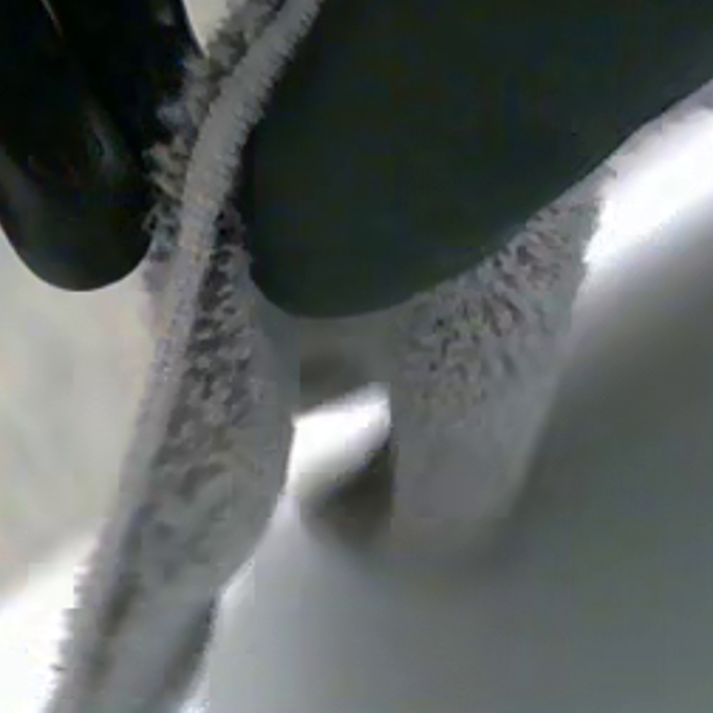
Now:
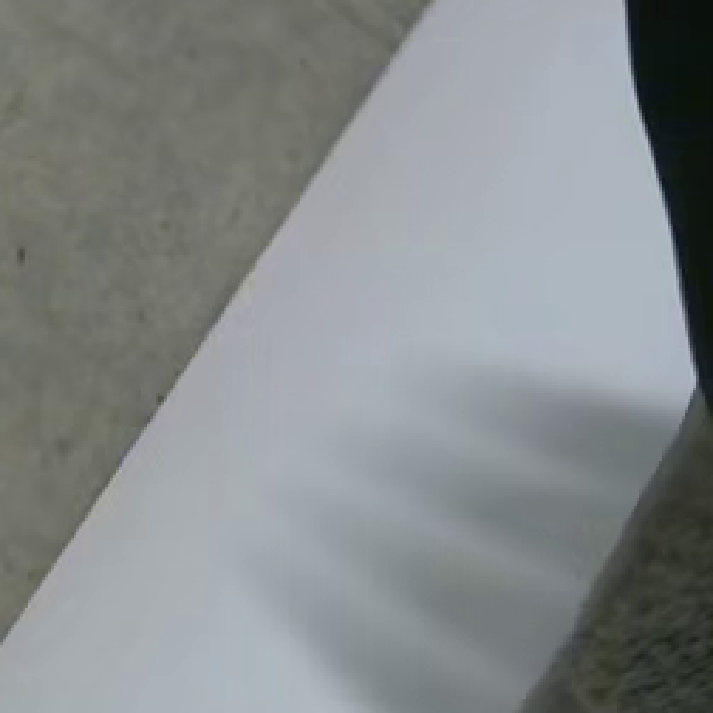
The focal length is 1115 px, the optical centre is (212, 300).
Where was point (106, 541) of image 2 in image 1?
[20, 628]
